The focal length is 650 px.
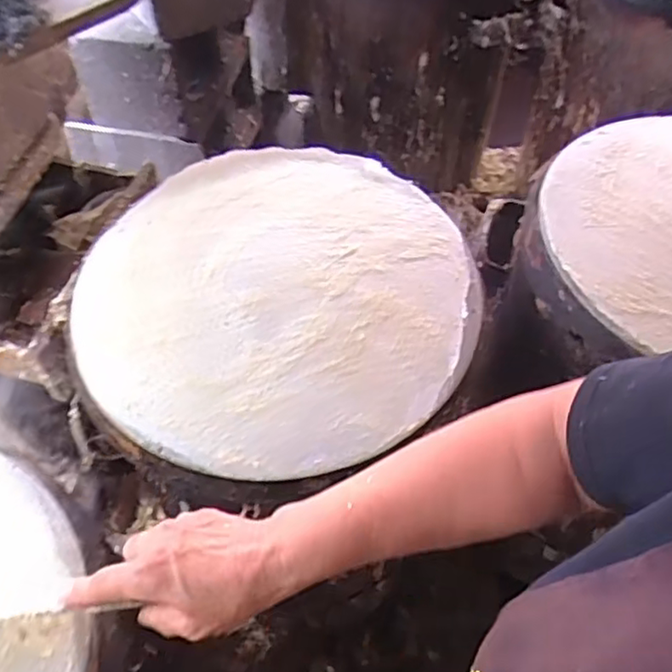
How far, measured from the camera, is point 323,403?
54.7 cm

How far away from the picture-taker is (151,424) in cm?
54.3

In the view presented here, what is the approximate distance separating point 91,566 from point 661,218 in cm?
60.9

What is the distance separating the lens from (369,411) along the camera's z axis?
547 mm

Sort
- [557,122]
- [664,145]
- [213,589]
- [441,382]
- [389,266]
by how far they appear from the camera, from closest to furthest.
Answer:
[213,589], [441,382], [389,266], [664,145], [557,122]

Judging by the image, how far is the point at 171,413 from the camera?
1.795ft

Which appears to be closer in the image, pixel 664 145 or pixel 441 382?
pixel 441 382

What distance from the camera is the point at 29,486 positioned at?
0.518 meters

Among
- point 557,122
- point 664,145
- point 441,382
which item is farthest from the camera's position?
point 557,122

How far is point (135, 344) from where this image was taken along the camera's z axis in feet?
1.883

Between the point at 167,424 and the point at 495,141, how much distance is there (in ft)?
3.657

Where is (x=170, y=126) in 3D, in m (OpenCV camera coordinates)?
(-0.301, -0.381, 1.187)

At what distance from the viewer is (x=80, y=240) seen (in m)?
0.932

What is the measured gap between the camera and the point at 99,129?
123.2 centimetres

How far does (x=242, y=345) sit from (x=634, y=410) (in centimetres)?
33.8

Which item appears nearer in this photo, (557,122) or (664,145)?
(664,145)

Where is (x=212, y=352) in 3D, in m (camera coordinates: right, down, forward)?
(-0.108, 0.015, 0.571)

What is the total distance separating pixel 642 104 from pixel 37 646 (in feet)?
3.702

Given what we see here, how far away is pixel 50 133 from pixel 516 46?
0.782m

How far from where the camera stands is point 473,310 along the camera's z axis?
604 mm

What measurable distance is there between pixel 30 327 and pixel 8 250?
16.6 centimetres

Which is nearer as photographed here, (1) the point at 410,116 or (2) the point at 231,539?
(2) the point at 231,539

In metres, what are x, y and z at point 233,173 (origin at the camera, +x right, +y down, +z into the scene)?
(-0.112, -0.178, 0.715)
